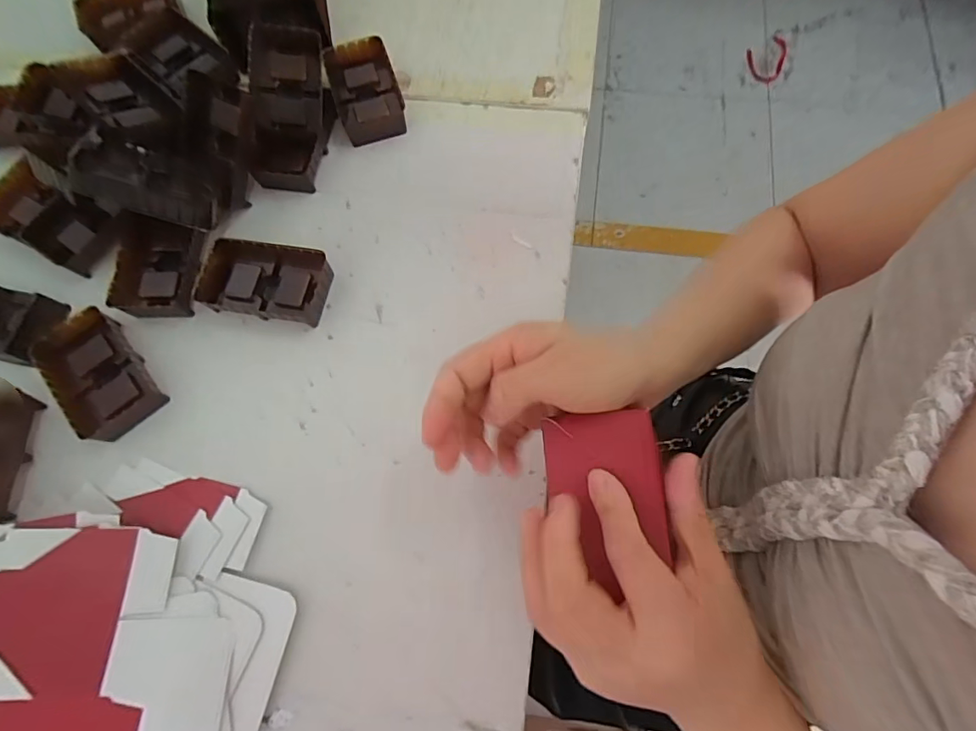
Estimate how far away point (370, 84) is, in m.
0.428
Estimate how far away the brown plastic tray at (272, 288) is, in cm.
38.5
